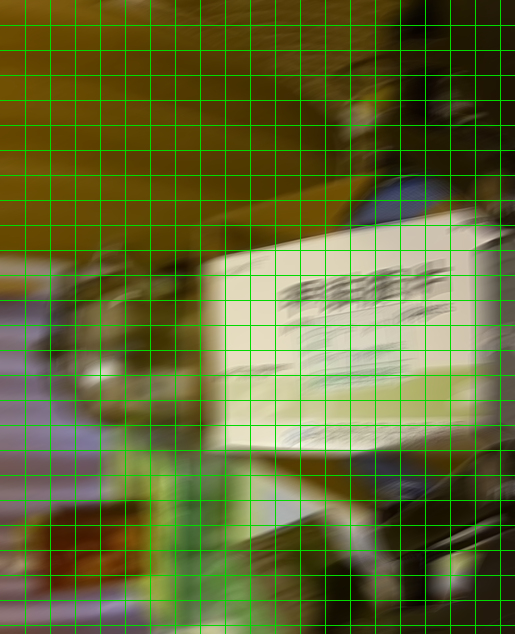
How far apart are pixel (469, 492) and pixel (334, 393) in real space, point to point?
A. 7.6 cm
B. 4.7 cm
A. 7.6 cm
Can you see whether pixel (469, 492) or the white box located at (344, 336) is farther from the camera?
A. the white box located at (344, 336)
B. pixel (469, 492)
A. the white box located at (344, 336)
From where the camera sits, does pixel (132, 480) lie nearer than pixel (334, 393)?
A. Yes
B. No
B. No
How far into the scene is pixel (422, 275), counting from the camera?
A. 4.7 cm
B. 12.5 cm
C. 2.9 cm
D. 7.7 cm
B. 12.5 cm
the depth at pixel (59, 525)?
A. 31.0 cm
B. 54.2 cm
B. 54.2 cm
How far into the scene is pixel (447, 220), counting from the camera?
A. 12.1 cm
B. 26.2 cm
A. 12.1 cm
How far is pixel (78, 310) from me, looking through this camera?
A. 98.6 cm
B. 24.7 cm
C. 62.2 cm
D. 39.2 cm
C. 62.2 cm
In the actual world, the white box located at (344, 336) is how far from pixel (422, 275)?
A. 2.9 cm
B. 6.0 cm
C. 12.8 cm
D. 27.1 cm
A. 2.9 cm
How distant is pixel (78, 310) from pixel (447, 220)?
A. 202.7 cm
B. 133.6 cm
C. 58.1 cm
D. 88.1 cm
C. 58.1 cm
